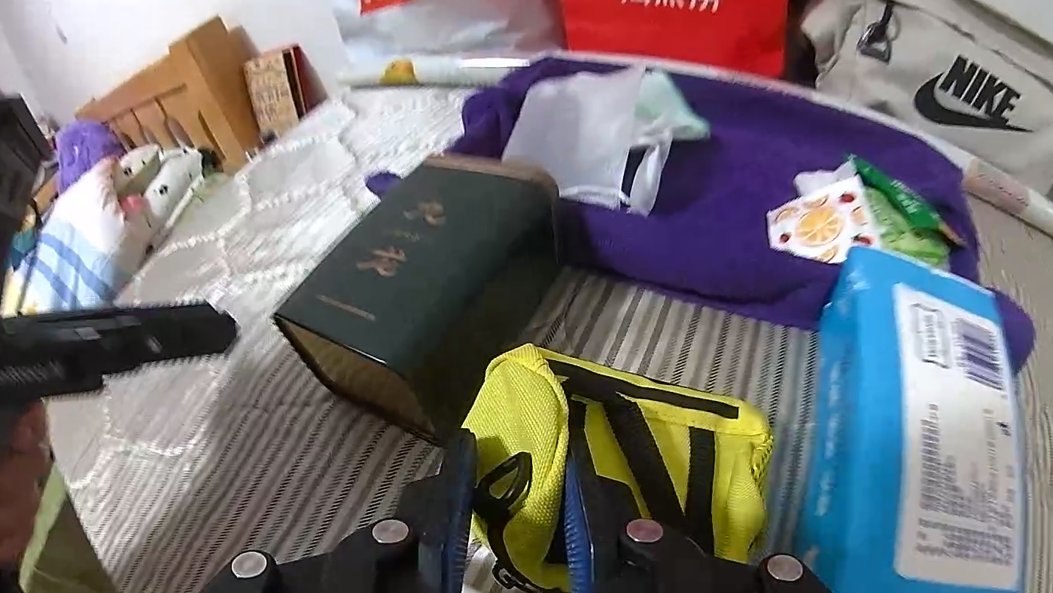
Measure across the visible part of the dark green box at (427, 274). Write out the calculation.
Real span ≈ 8.8 cm
Endpoints: (355, 226), (518, 335)
Span in the image = √((518 - 355)² + (335 - 226)²) = 196 px
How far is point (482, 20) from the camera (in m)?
0.392
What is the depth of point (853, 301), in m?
0.145
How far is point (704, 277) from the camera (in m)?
0.209
